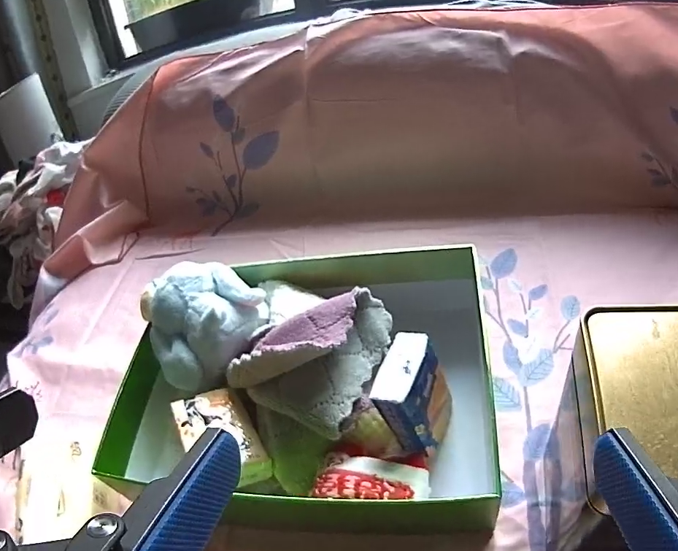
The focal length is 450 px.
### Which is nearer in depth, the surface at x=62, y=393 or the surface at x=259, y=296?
It's the surface at x=259, y=296.

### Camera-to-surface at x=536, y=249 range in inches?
Somewhere near 16.4 inches.

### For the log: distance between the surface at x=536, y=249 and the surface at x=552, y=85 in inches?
Approximately 7.8 inches.

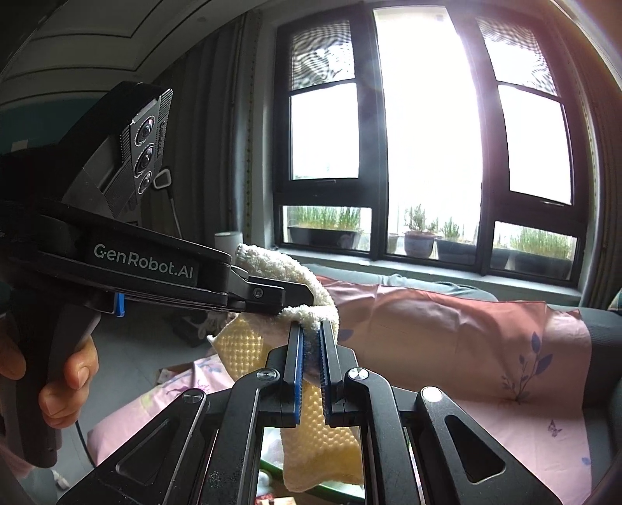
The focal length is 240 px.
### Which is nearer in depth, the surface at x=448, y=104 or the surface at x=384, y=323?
It's the surface at x=384, y=323.

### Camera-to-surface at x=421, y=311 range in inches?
Somewhere near 22.5 inches.

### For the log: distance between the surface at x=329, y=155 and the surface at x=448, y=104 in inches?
Approximately 29.3 inches.

